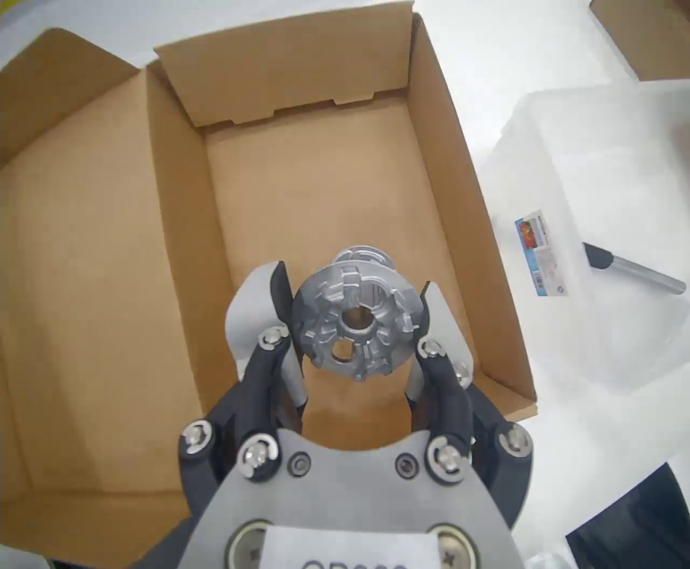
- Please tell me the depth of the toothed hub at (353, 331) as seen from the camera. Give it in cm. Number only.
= 11.6
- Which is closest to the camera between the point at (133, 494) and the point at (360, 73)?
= point at (133, 494)
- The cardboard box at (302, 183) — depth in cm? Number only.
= 25.0
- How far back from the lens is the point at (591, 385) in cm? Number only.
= 23.9
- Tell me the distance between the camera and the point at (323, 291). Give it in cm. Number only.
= 11.1
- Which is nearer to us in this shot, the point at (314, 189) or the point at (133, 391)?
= point at (133, 391)
